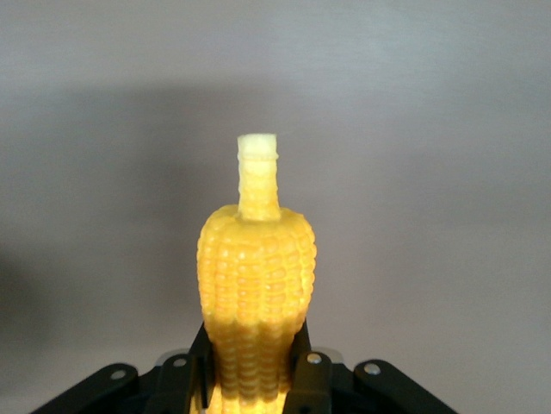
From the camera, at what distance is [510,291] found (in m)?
0.364

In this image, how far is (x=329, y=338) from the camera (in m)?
0.382

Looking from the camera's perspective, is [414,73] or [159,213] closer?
[414,73]

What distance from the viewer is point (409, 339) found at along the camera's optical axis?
1.264 ft

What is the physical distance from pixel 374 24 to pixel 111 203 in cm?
28.3

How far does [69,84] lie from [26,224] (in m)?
0.147

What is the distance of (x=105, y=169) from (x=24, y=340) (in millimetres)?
236

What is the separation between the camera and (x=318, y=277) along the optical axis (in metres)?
0.352

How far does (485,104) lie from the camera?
0.291 m

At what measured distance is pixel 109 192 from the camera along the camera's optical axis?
315 mm

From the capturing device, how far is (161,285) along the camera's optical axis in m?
0.353

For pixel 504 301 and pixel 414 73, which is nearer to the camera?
pixel 414 73

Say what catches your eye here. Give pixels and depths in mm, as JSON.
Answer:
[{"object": "corn", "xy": [257, 268], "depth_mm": 125}]

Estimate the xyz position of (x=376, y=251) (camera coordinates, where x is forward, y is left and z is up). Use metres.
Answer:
(0.342, -0.102, -0.044)

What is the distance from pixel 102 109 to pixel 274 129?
15.1cm

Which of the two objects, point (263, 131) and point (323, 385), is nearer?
point (323, 385)

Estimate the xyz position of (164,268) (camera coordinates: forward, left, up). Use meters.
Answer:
(0.346, 0.117, -0.063)

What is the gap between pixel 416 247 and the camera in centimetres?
34.1
